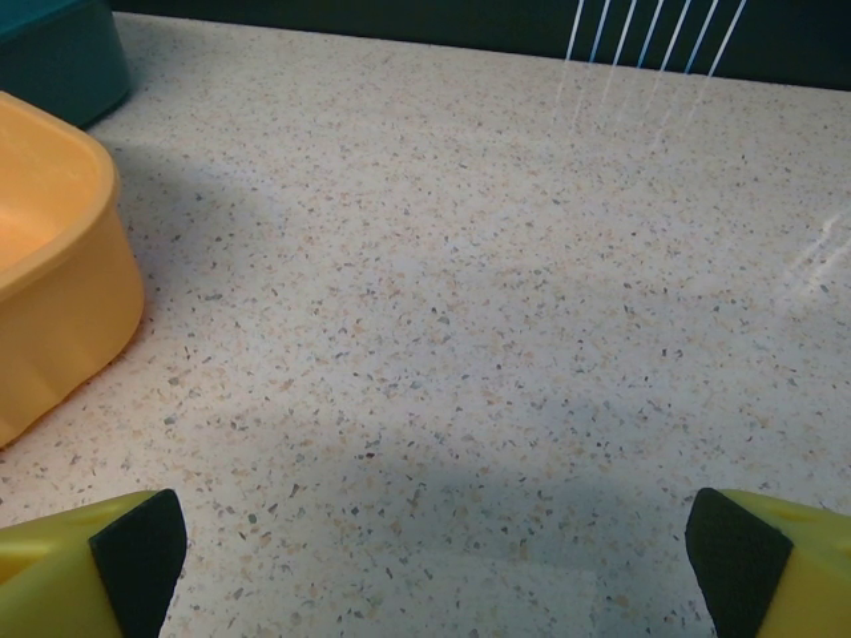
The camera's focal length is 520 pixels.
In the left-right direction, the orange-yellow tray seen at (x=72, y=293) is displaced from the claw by 12cm left.
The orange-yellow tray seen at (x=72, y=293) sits 16cm from the camera.
